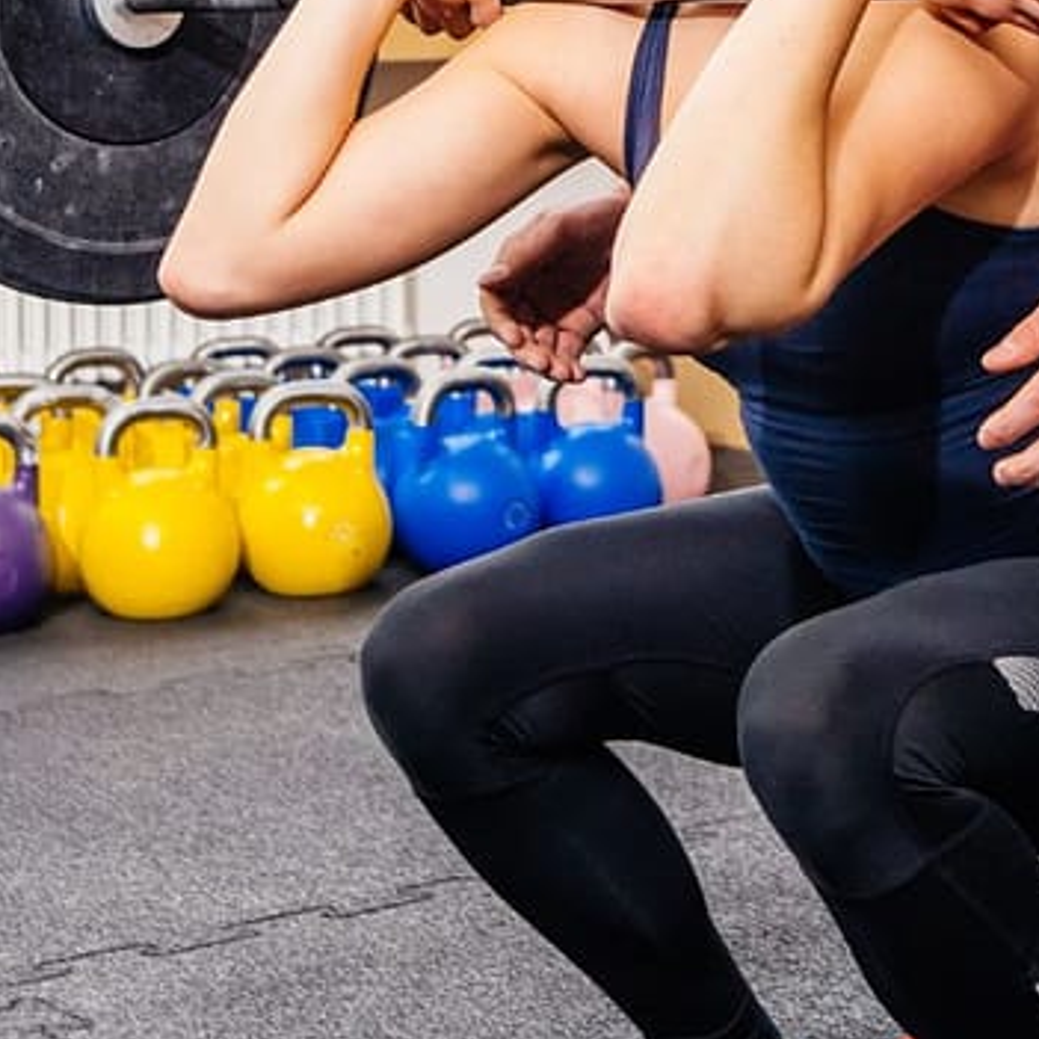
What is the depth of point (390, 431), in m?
4.01
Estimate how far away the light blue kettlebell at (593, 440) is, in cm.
388.9
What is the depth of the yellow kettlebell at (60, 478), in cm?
376.6
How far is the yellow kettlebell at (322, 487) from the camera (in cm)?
372.5
